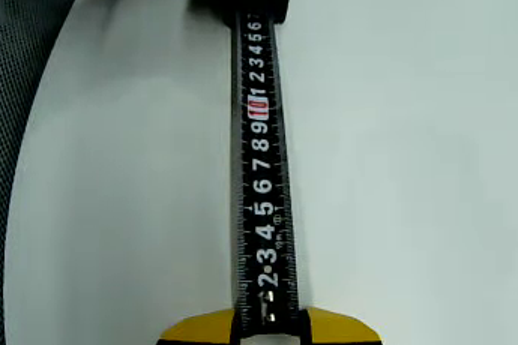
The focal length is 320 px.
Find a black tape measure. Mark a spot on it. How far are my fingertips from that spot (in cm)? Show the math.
Where the fingertips would meet: pixel (279, 297), depth ≈ 12.5 cm
Black tape measure: pixel (269, 306), depth ≈ 10.7 cm
Forward = object depth − fingertip depth = 10.7 − 12.5 = -1.8 cm
Right of the fingertips ≈ -0.4 cm
Down from the fingertips ≈ -0.5 cm
Distance = √(forward² + right² + down²) = √((-1.8)² + (-0.4)² + (-0.5)²) = 1.9 cm
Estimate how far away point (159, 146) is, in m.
0.16
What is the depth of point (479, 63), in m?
0.17
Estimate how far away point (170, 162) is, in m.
0.15
